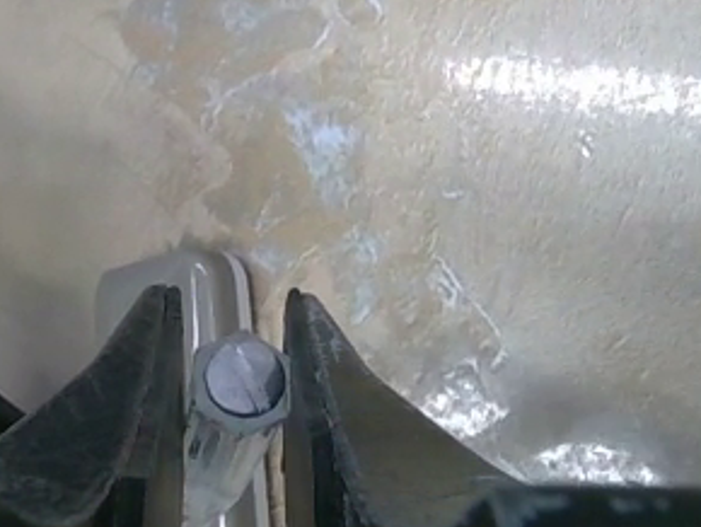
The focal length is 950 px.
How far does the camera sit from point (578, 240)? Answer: Roughly 17.9 centimeters
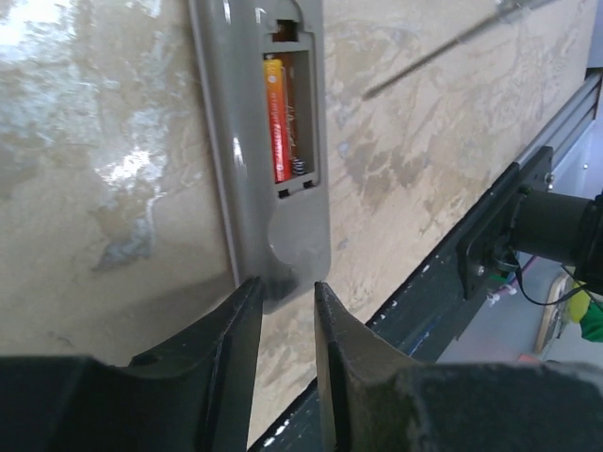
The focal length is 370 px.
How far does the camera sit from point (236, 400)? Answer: Roughly 9.1 centimeters
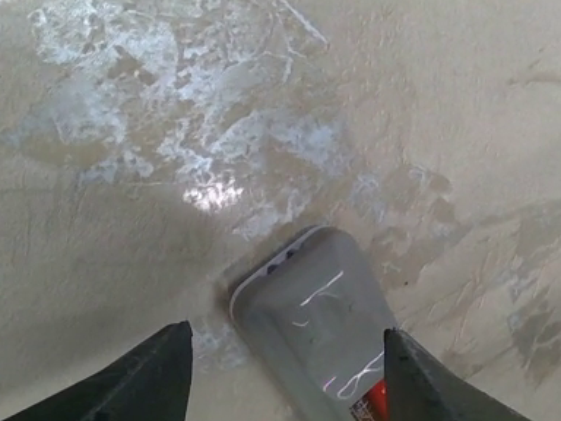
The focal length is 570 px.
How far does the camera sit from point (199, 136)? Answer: Roughly 17.7 centimeters
